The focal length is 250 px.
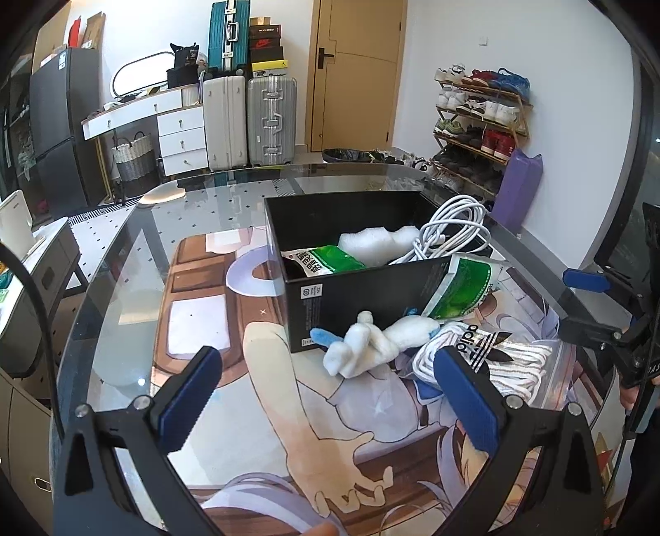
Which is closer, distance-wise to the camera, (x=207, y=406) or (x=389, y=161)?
(x=207, y=406)

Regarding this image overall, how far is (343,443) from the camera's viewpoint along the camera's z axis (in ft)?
0.446

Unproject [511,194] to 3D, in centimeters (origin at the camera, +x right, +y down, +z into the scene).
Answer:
(102.2, -44.6, 109.8)

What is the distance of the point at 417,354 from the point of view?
0.560 ft

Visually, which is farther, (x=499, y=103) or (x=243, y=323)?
(x=499, y=103)

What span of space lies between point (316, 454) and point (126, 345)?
0.613 ft

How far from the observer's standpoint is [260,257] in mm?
273

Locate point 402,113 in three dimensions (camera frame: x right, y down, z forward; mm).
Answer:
(749, -1627, 2111)

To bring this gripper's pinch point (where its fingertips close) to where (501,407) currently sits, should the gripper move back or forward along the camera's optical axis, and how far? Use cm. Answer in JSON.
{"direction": "back", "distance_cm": 6.9}

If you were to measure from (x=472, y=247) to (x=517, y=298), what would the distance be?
12.1 centimetres

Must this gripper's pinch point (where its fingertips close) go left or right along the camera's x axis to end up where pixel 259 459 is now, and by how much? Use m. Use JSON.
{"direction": "left", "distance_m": 0.043}

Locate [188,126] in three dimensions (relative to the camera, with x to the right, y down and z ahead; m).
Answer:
(-0.969, -1.022, 1.338)

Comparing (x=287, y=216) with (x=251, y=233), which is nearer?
(x=287, y=216)

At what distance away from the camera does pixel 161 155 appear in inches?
54.59

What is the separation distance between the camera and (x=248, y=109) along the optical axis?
1.424 metres

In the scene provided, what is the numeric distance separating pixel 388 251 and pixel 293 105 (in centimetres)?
171.4

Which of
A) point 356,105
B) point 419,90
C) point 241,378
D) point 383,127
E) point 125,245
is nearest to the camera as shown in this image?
point 241,378

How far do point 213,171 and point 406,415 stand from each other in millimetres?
1939

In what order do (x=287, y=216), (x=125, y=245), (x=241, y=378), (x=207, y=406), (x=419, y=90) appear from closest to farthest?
(x=207, y=406) → (x=241, y=378) → (x=287, y=216) → (x=125, y=245) → (x=419, y=90)

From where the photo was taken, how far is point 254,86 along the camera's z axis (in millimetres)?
1307

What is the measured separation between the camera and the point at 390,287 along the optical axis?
0.555 feet

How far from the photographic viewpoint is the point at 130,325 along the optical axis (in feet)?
0.612

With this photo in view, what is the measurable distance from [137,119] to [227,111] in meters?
0.680

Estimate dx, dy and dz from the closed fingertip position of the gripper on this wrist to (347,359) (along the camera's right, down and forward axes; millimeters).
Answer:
(12, 18, 19)

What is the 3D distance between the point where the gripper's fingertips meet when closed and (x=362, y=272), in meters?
0.046

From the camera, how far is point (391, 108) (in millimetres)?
2151

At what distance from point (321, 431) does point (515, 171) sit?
4.897ft
